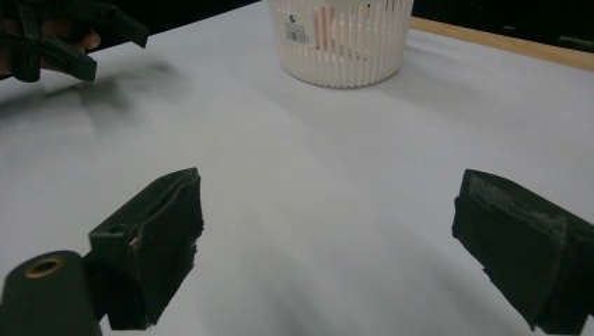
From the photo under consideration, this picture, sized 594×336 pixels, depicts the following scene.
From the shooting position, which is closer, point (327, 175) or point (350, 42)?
point (327, 175)

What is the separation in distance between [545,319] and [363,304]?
3.98 inches

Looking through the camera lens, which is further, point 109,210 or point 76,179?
point 76,179

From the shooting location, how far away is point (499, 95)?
28.5 centimetres

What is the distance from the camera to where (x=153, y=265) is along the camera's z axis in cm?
6.7

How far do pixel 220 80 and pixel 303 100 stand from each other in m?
0.116

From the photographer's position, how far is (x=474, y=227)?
0.084m

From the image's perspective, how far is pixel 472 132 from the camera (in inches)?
9.84

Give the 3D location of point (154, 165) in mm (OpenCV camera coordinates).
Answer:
(-120, -1, 258)

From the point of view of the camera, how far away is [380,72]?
1.025 feet

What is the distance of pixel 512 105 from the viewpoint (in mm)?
272

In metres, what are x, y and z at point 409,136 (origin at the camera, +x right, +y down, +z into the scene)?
(0.095, -0.026, 0.254)

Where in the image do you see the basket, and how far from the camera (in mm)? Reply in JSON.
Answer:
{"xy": [343, 37], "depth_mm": 284}

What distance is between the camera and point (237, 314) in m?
0.160

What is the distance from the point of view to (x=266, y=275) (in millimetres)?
174

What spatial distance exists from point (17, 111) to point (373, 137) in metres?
0.414

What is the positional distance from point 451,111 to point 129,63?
1.396 feet

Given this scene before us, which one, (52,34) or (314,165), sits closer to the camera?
(314,165)
